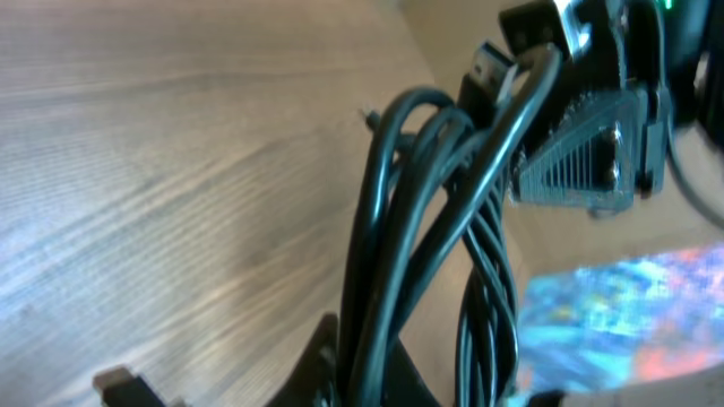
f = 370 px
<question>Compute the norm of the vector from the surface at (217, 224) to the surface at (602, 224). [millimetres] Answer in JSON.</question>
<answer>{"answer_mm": 857}</answer>
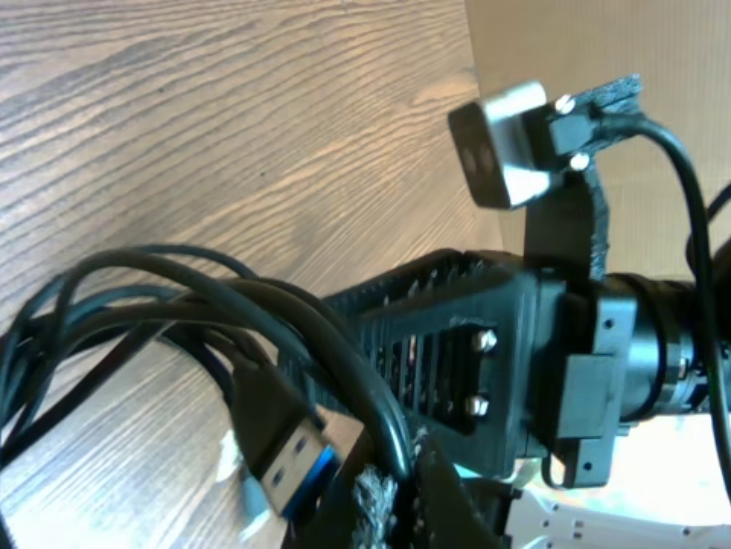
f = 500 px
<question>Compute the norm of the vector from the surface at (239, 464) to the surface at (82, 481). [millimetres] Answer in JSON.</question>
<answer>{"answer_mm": 124}</answer>
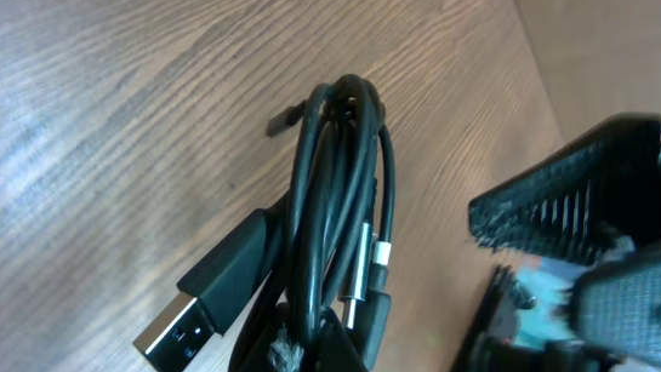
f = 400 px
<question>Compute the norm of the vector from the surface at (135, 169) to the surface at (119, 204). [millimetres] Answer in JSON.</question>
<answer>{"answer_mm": 27}</answer>
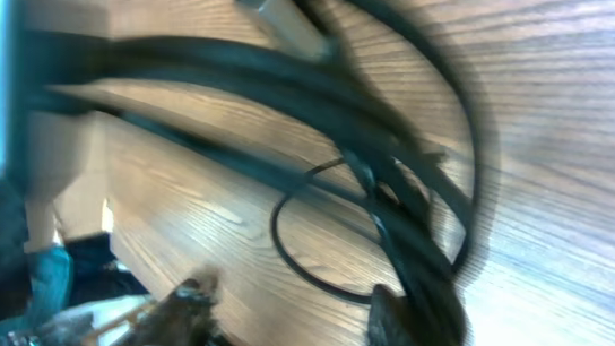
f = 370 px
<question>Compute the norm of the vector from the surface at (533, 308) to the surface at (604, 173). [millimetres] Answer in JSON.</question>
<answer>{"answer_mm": 106}</answer>
